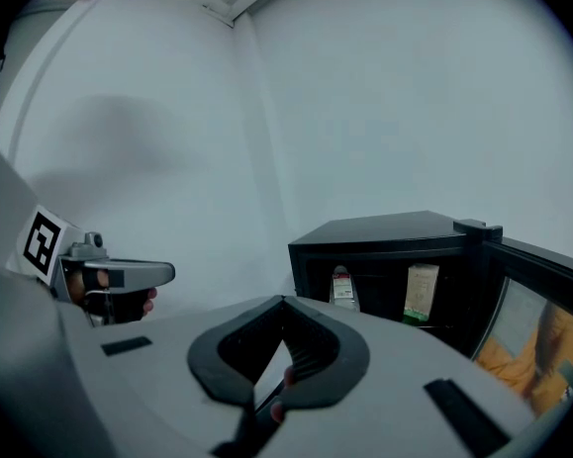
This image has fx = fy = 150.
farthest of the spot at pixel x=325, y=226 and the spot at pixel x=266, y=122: spot at pixel x=266, y=122
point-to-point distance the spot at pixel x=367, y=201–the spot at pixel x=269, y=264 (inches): 21
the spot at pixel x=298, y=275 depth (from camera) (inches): 13
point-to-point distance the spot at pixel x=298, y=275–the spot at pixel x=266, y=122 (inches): 27
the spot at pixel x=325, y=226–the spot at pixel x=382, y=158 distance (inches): 13
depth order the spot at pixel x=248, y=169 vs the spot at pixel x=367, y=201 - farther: spot at pixel x=248, y=169
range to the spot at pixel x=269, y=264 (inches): 30
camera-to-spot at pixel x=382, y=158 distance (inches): 18
